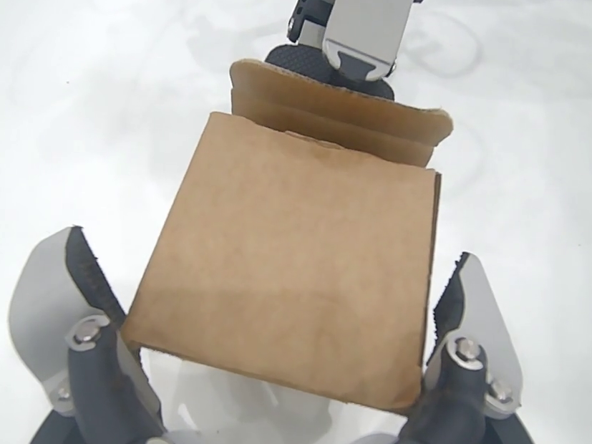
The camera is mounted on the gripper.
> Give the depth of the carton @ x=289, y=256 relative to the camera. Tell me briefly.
From where the picture was taken, the carton @ x=289, y=256 is about 108 mm away.
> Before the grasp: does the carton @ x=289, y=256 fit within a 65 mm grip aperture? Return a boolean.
False
